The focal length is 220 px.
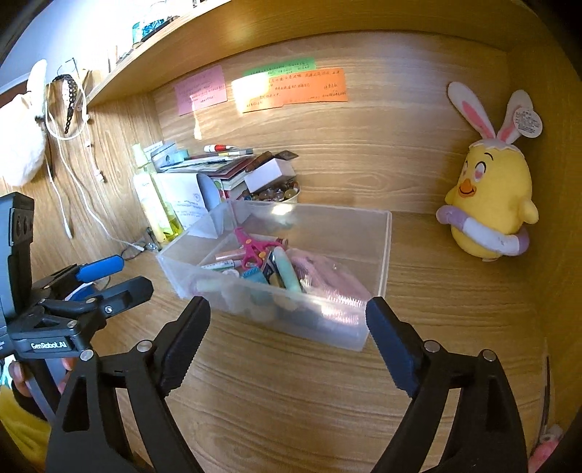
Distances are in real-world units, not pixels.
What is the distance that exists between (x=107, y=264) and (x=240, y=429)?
0.206 meters

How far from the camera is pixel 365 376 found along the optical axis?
0.171 meters

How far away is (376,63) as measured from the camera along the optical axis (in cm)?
25.7

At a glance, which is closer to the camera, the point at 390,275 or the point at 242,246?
the point at 390,275

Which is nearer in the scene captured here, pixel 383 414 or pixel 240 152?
pixel 383 414

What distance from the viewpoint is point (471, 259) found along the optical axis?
25.6 cm

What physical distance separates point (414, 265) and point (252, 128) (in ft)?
1.257

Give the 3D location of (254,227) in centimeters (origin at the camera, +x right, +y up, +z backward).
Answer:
(-5.3, 2.4, -36.5)

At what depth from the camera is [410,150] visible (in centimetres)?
32.4

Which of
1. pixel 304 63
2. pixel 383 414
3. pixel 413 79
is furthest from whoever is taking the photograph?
pixel 304 63

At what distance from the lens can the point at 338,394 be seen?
161 mm

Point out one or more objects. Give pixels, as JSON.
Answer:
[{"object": "clear plastic bin", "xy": [382, 255]}, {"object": "yellow bunny-eared chick plush", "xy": [487, 204]}]

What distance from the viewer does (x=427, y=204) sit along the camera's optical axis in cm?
36.3

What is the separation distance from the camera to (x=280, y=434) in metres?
0.135

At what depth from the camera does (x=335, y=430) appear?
133mm

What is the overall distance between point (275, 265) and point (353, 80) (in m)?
0.323

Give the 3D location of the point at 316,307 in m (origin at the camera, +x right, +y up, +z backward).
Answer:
(0.023, -0.052, -0.174)

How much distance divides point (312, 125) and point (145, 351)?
1.333ft
